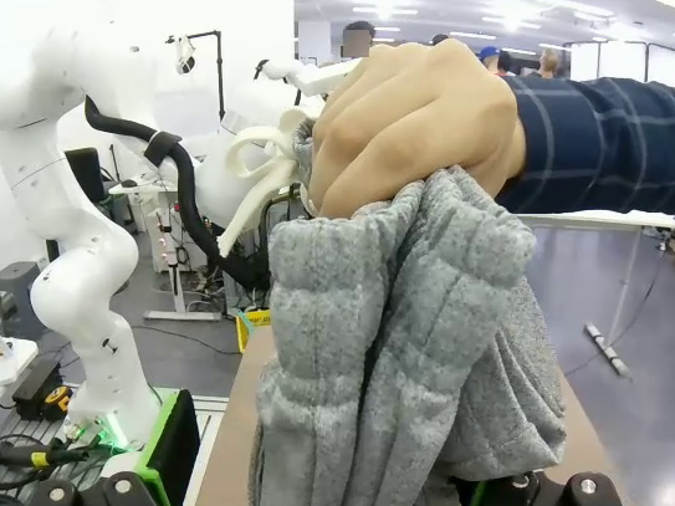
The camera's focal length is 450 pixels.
- What's nearer the camera in this picture, pixel x=581, y=325 or pixel x=593, y=437?
[A] pixel x=593, y=437 [B] pixel x=581, y=325
- [A] pixel x=593, y=437
- Could you estimate how far pixel x=16, y=24 is from the camera?
[A] 2.30 m [B] 1.31 m [C] 4.05 m
- [A] 2.30 m
- What's the camera's distance to pixel x=122, y=1?
[A] 3.24 m [B] 5.32 m
- [A] 3.24 m
